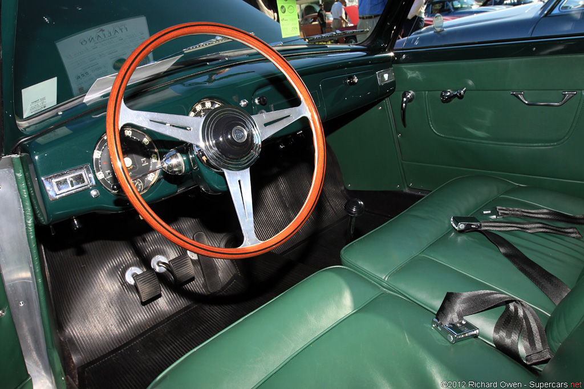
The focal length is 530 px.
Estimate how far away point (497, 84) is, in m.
1.404
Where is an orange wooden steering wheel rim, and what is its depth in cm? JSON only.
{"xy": [124, 170], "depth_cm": 81.5}
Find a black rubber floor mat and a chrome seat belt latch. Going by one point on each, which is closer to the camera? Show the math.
Black rubber floor mat: pixel (137, 245), depth ≈ 146.8 cm
Chrome seat belt latch: pixel (455, 330), depth ≈ 85.6 cm
Comparison: 85.6 < 146.8
Closer: chrome seat belt latch
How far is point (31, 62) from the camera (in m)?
1.006
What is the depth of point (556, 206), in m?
1.186
